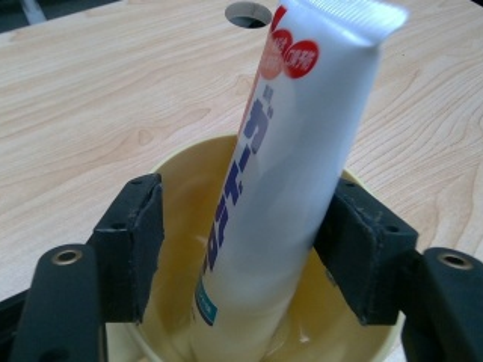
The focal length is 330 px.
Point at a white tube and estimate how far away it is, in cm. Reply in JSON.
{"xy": [320, 56], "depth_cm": 5.6}
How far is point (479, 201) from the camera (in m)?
0.230
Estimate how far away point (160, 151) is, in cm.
23.9
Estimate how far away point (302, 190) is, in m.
0.070
